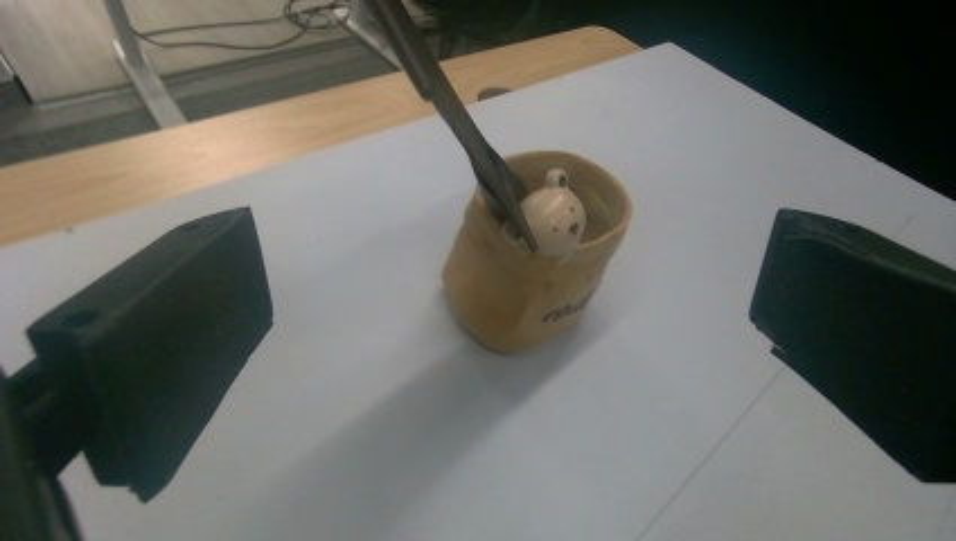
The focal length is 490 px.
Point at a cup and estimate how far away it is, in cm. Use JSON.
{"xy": [530, 271], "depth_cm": 21.2}
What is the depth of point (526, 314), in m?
0.23
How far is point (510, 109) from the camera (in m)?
0.42
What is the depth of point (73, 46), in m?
1.41
